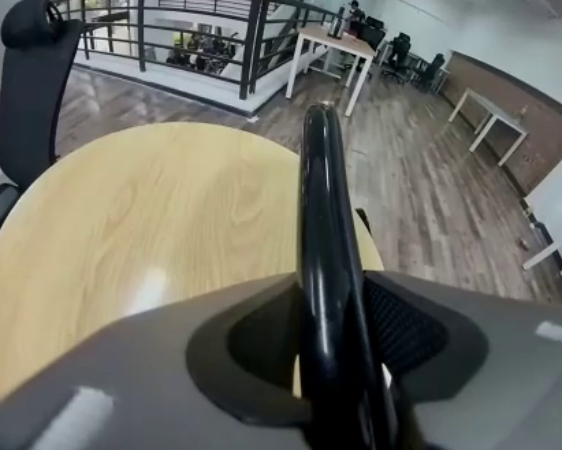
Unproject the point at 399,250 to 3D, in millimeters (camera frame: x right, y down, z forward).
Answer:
(700, 186, 1128)

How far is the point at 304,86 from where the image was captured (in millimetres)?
2247

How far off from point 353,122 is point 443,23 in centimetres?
555.3

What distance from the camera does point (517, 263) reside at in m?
1.12

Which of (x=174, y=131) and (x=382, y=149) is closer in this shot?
(x=174, y=131)

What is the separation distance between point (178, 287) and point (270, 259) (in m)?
0.11

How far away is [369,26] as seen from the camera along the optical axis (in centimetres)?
221.8

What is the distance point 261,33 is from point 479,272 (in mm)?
2522

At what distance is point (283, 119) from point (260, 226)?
1709mm

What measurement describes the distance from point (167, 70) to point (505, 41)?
5.86 m

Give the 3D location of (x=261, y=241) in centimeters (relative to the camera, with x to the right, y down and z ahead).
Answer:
(-2.5, 2.2, 28.3)

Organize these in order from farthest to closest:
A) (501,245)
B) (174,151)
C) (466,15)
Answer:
(466,15) > (501,245) > (174,151)

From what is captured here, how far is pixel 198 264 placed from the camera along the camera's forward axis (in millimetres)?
259

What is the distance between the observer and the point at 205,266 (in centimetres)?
25.9

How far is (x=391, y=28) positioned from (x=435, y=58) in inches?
65.47

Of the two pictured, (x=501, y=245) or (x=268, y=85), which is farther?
(x=268, y=85)

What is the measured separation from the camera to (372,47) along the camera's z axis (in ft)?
8.34

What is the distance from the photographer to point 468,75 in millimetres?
2688

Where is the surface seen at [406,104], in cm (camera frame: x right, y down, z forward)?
(214.2, -205.2, 271.1)

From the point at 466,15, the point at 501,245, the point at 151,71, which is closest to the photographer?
the point at 501,245

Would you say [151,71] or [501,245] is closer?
[501,245]

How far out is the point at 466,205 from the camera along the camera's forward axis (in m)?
1.44

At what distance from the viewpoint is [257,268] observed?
26.5 cm
